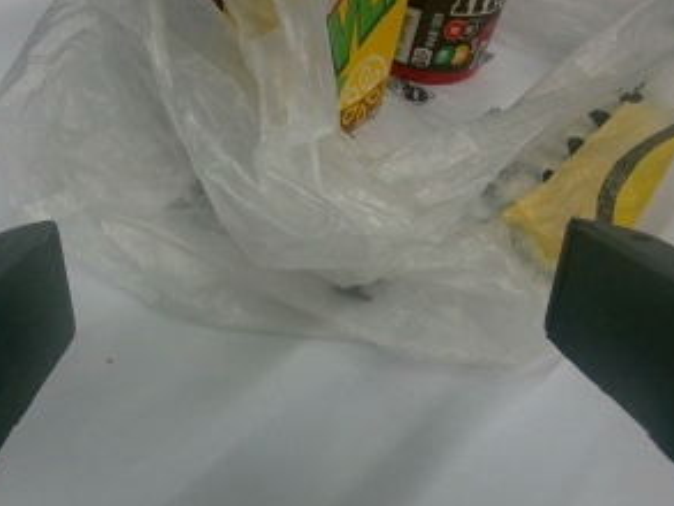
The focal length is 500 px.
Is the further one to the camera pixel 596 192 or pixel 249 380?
pixel 596 192

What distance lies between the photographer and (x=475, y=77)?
280 millimetres

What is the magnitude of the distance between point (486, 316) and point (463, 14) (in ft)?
0.502

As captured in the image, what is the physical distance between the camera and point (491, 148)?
14.9 centimetres

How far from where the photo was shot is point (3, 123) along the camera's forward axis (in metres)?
0.160

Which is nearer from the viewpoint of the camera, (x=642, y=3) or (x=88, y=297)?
(x=88, y=297)

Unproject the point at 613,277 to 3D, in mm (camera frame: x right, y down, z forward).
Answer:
(42, 4, 82)

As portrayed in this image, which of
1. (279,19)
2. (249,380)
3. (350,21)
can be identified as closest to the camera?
(279,19)

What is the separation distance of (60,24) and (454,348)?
0.173m

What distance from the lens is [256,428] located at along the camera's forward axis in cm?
13.7

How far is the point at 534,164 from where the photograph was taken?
180 millimetres

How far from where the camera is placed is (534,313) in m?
0.161

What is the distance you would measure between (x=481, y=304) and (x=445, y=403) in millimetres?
33

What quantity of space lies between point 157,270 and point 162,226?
0.050 ft

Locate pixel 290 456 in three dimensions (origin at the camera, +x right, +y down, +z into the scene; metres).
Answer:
(-0.013, 0.055, 0.133)

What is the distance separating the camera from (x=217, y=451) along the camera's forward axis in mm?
131

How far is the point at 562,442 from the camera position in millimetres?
149
